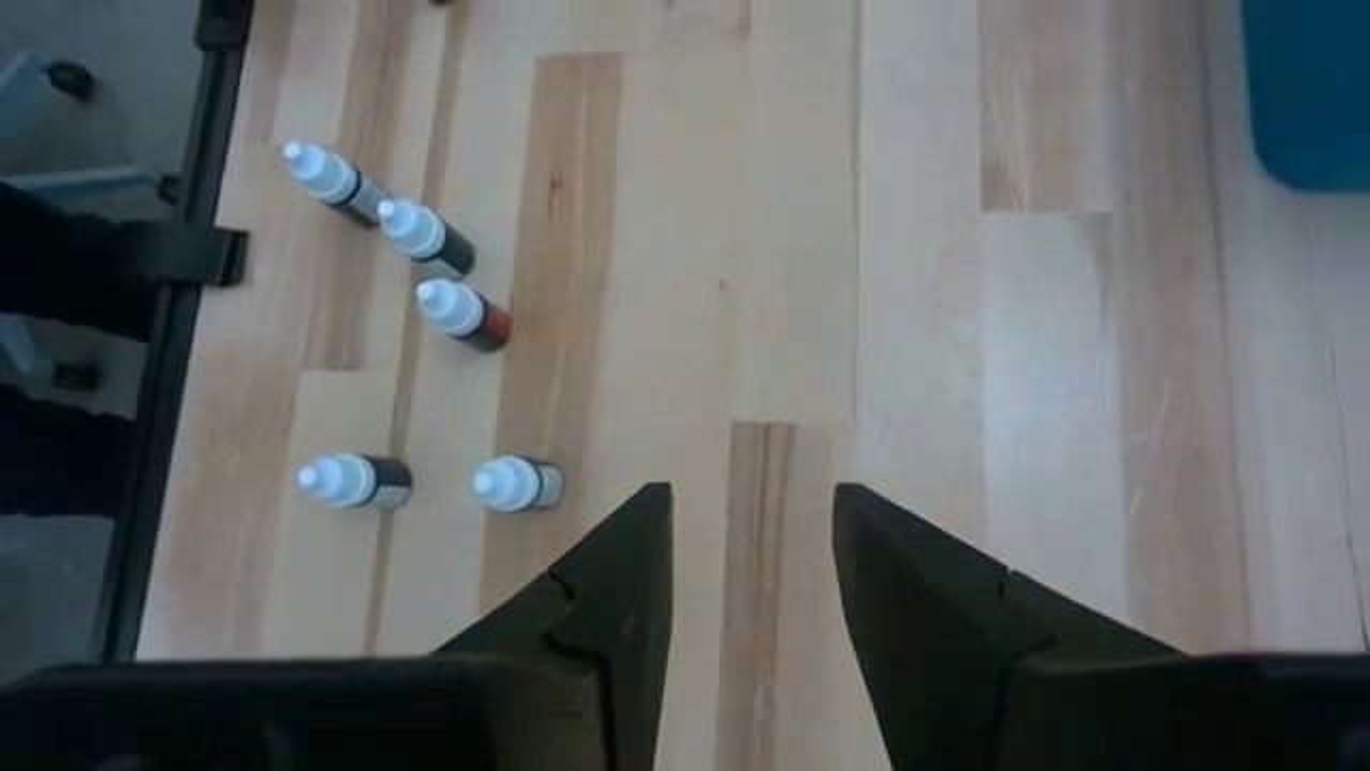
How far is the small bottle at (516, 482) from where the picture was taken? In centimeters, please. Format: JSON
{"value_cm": 22.1}

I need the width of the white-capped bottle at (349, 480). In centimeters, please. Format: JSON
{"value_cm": 1.8}

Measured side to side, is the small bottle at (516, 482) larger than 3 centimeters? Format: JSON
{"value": false}

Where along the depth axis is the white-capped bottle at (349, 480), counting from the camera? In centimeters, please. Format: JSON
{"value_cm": 23.3}

